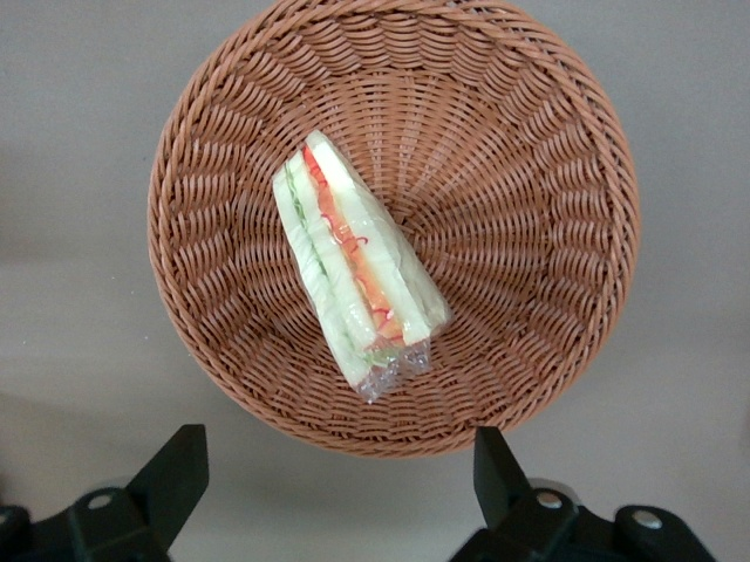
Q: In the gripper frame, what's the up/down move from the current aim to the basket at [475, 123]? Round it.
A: Target offset 13 cm up.
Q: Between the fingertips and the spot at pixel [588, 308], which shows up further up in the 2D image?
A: The spot at pixel [588, 308] is further up in the 2D image.
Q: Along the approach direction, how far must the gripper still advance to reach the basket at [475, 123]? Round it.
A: Estimated 15 cm.
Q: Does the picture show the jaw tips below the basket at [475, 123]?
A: Yes.
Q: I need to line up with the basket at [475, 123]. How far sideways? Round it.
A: Maybe 7 cm right.
